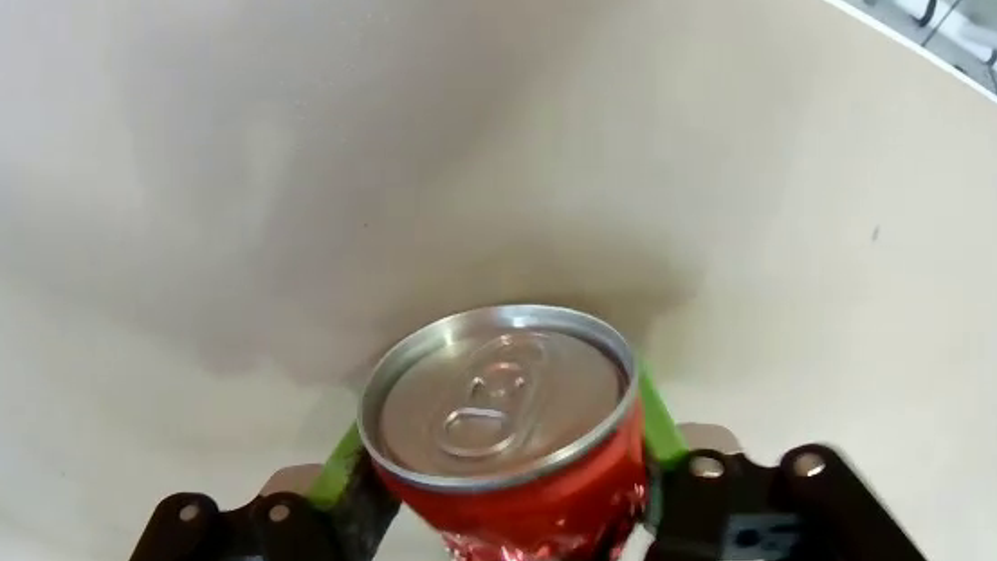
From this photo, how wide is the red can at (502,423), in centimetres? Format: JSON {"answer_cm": 6}
